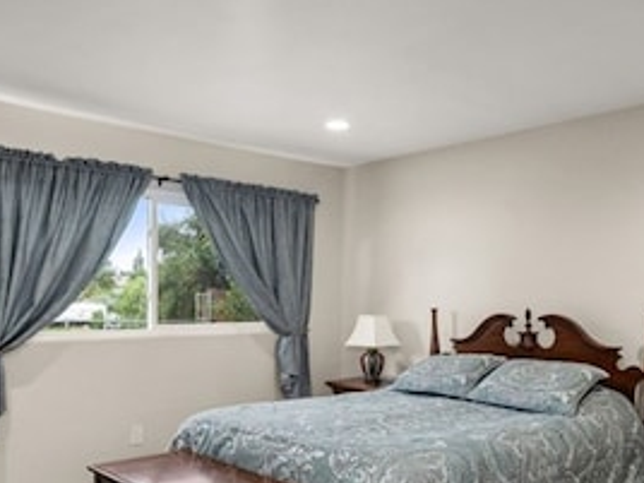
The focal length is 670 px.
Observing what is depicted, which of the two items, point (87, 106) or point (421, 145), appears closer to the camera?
point (87, 106)

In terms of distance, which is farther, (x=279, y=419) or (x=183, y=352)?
(x=183, y=352)

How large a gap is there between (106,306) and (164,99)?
56.2 inches

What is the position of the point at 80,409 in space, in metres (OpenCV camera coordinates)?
(-1.48, 1.05, 4.13)

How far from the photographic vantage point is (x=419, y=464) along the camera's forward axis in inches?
95.0

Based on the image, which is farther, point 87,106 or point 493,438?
point 87,106

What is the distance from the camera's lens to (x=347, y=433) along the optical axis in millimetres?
2841

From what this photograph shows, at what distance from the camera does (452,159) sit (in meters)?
4.93

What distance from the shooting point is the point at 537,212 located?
14.3 ft

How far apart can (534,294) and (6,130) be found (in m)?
3.34

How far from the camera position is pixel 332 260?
18.3 feet

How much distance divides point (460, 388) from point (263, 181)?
7.29 ft

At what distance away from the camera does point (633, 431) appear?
3.44 meters

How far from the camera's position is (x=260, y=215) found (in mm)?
5029

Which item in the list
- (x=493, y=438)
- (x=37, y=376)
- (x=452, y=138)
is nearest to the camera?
(x=493, y=438)

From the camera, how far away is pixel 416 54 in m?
3.15

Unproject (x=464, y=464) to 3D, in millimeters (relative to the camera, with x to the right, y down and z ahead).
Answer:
(567, 887, 2557)

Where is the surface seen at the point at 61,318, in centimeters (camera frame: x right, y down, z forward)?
(-159, 49, 418)

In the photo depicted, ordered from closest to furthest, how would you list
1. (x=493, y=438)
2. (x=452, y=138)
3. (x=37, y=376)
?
1. (x=493, y=438)
2. (x=37, y=376)
3. (x=452, y=138)

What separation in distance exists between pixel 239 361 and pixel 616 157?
2.89 metres

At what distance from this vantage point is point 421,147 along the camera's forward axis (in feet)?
16.4

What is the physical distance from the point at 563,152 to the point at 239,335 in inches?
101

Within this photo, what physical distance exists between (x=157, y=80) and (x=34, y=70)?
0.57 metres
